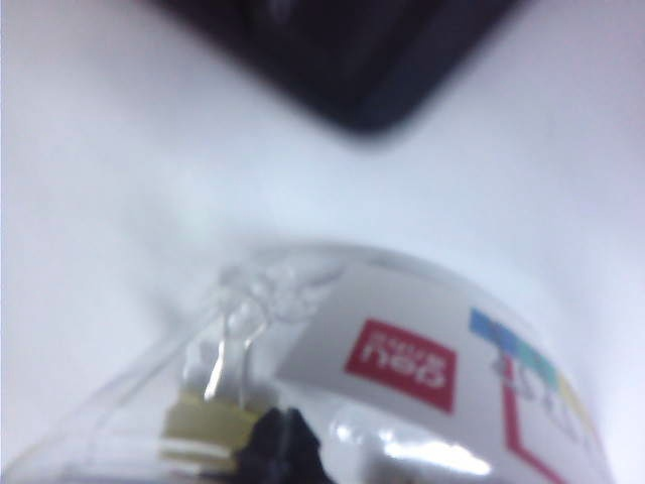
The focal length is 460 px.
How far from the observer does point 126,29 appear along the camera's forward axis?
8.9 cm

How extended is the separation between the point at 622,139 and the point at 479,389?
0.152 ft

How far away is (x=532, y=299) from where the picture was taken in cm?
8.5

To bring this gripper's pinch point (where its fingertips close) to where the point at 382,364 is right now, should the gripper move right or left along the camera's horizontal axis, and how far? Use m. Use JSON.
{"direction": "right", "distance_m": 0.018}

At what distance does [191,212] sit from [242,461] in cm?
5.1

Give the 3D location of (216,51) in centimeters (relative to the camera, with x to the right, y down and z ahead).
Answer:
(-2.1, -3.5, 8.5)

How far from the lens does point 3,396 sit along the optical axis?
14.9cm

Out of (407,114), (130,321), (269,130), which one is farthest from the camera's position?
(130,321)

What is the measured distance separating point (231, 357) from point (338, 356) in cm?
4.3

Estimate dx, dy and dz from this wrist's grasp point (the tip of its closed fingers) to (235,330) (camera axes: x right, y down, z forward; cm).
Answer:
(-1.4, -1.7, 1.5)

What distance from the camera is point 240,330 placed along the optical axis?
0.109 metres

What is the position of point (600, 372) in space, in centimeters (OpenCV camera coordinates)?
(5.0, 2.4, 8.6)

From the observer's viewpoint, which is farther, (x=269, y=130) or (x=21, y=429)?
(x=21, y=429)

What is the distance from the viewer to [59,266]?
0.119m

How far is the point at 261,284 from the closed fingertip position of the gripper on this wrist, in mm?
30

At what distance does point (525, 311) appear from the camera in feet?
0.281

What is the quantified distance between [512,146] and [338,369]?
0.047 meters

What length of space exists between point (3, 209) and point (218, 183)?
64 millimetres

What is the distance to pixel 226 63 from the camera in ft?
0.279

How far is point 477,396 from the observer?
0.078 metres

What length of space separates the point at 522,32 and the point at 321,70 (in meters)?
0.032

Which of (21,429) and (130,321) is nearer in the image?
(130,321)

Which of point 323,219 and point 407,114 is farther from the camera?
point 323,219

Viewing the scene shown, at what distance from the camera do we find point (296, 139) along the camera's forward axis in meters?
0.086

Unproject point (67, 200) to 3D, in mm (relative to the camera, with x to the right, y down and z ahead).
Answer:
(-63, -10, 109)

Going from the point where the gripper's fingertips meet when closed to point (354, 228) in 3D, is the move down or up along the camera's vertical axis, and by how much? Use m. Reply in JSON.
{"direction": "up", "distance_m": 0.041}

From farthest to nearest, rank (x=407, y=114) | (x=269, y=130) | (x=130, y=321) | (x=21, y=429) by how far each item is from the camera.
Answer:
(x=21, y=429)
(x=130, y=321)
(x=269, y=130)
(x=407, y=114)
